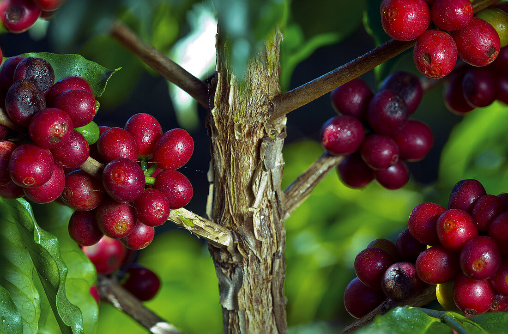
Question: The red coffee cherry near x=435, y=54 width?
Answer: 0.6 inches

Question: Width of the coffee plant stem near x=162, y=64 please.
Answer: 0.2 inches

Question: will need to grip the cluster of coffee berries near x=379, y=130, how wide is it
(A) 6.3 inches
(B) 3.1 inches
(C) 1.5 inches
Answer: C

